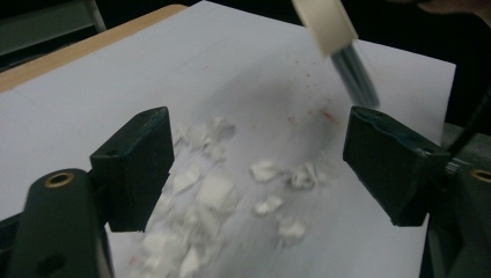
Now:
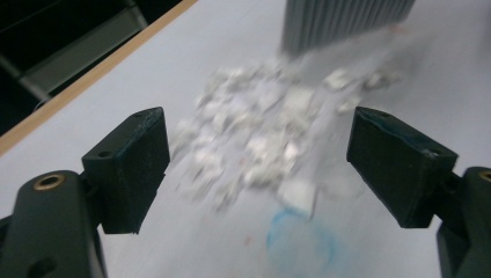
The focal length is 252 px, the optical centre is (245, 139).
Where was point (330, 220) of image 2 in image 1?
out of view
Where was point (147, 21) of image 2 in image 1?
[105, 18]
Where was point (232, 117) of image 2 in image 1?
hidden
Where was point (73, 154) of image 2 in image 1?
out of view
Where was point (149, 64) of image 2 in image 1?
[72, 89]
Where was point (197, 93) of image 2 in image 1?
hidden
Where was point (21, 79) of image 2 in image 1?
out of view
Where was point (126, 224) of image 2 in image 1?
on the gripper
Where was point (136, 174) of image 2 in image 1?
on the gripper
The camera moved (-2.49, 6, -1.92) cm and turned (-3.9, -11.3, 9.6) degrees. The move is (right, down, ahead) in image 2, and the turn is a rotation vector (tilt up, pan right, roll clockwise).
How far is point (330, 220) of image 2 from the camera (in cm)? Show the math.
Match in image 1: out of view, so can't triangulate
Depth by eye ≈ 17.9 cm
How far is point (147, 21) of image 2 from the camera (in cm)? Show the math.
Match in image 1: (105, 18)
Lens distortion: small
With the camera's turn undone = (105, 18) rotated by (3.9, 11.3, -9.6) degrees = (143, 28)
Parallax in y = 28 - 21 = 7 px, too small to triangulate
Depth by eye ≈ 171.9 cm
